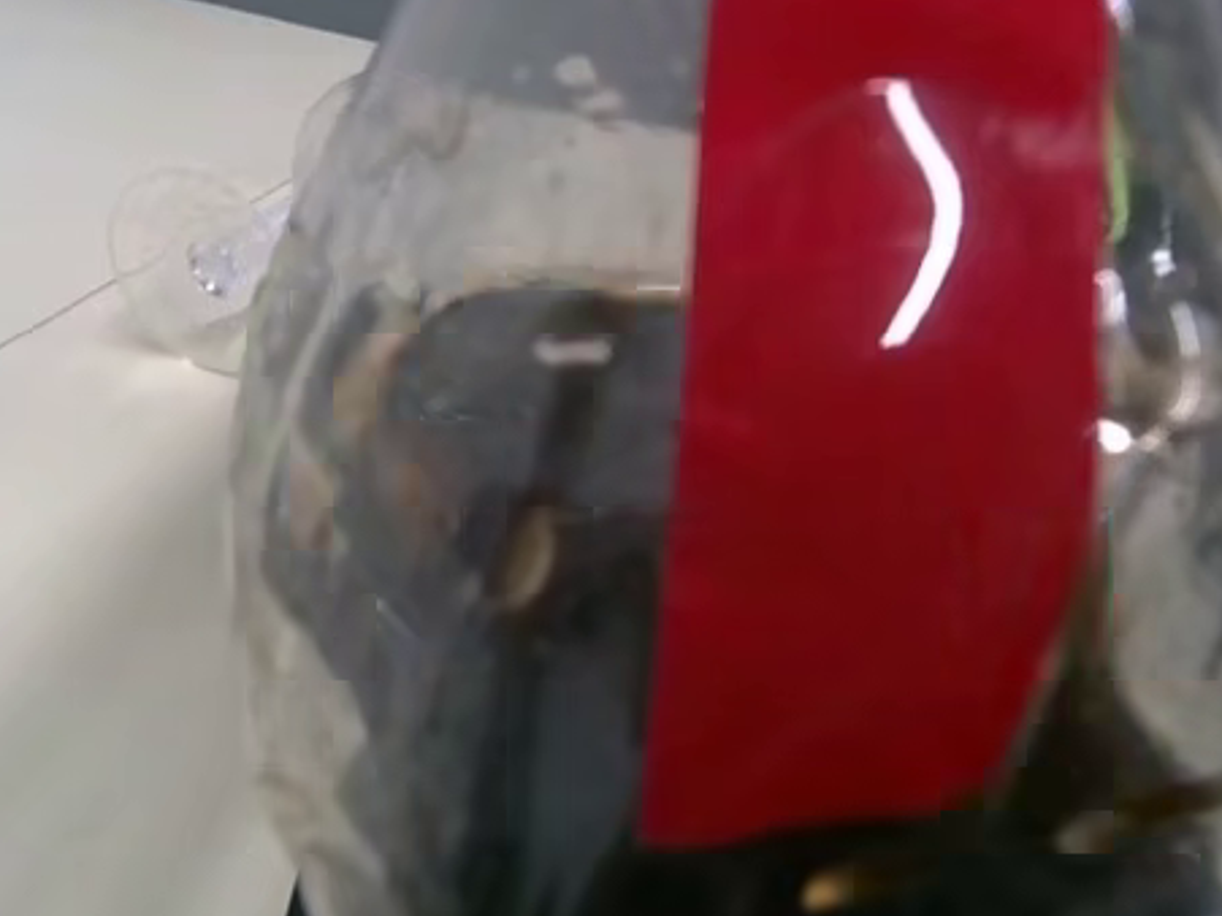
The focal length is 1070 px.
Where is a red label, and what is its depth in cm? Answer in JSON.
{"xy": [884, 516], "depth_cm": 6.4}
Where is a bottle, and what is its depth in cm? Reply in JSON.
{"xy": [806, 505], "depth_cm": 6.4}
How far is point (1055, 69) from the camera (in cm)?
7.5
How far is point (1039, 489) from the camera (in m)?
0.07
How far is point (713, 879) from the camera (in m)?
0.07
